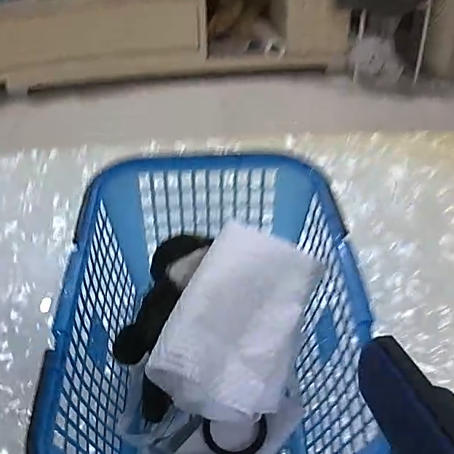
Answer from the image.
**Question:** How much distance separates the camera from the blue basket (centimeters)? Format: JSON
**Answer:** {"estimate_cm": 32.0}

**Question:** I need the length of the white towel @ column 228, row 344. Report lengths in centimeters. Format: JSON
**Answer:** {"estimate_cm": 12.9}

